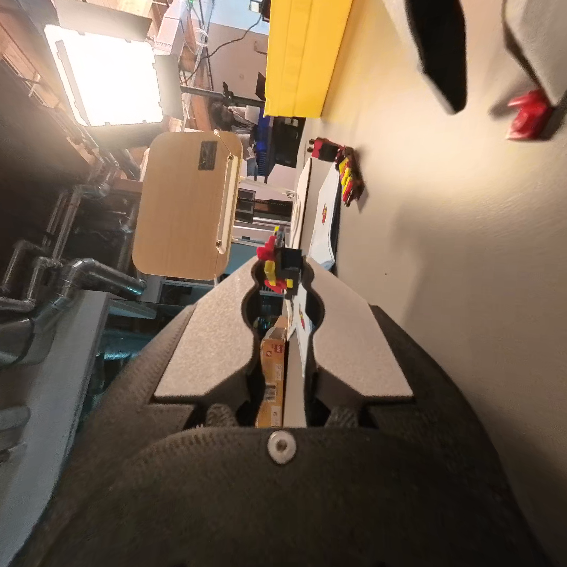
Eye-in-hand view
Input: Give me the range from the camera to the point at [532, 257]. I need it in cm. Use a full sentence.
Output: In camera coordinates, the point at [532, 257] has a depth of 6.7 cm.
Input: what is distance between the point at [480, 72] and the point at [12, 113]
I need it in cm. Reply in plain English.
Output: Straight-line distance, the point at [480, 72] to the point at [12, 113]: 341.7 cm.
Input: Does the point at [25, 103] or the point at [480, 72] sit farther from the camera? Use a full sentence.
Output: Between the point at [480, 72] and the point at [25, 103], the one that lies farther from the camera is the point at [25, 103].
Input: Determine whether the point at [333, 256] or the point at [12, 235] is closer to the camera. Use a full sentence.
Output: Of the two, the point at [333, 256] and the point at [12, 235], the one nearest the camera is the point at [333, 256].
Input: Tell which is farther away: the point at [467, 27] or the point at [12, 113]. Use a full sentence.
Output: Depth comparison of the point at [467, 27] and the point at [12, 113]: the farther is the point at [12, 113].
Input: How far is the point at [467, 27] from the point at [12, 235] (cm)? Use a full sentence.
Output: Measured in 3D, the distance from the point at [467, 27] to the point at [12, 235] is 349.9 cm.
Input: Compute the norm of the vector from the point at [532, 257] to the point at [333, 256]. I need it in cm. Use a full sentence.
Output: Taking depth into account, the point at [532, 257] and the point at [333, 256] are 18.1 cm apart.
